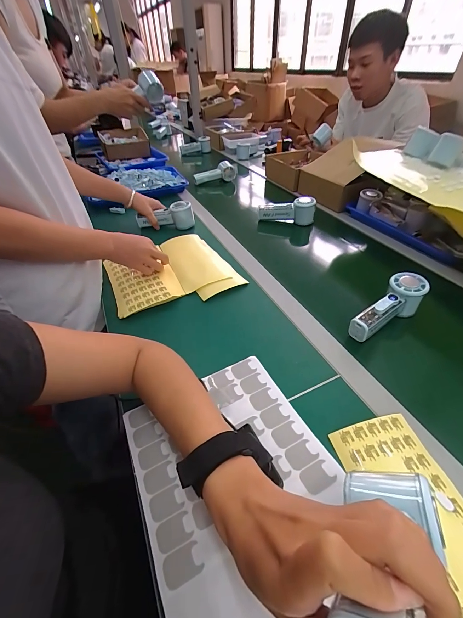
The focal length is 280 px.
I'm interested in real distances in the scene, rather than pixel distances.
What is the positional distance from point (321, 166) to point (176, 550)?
0.92 m

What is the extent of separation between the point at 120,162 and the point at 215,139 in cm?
44.7

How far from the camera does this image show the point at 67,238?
1.417ft

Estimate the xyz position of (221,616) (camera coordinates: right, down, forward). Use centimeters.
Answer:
(-0.8, 24.5, 22.1)

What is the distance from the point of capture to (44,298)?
0.47 meters

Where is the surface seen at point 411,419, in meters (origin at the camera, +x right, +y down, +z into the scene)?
(0.227, 0.139, 0.350)

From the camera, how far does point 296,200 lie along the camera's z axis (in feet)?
2.44

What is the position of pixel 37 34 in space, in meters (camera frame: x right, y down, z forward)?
(-0.467, -0.662, 0.669)

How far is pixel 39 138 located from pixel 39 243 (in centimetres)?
18.7

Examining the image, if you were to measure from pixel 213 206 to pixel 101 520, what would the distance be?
0.99 meters

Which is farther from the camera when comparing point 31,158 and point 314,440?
point 31,158

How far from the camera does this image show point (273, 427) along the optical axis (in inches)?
13.21

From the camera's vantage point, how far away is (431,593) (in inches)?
4.77

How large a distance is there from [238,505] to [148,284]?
0.43 m

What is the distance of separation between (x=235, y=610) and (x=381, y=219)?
76.2 centimetres

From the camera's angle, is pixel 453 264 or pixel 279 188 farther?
pixel 279 188

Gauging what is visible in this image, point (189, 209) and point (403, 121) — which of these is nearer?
point (189, 209)

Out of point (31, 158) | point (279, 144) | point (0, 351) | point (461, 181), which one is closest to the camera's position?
point (0, 351)

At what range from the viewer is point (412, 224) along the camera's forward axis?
2.176 ft

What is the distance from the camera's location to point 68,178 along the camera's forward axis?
50.0 centimetres

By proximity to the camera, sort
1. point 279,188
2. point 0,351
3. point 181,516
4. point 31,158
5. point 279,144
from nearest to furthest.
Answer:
1. point 0,351
2. point 181,516
3. point 31,158
4. point 279,188
5. point 279,144

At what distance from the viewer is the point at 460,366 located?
57.3cm

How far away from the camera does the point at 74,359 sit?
0.939 feet
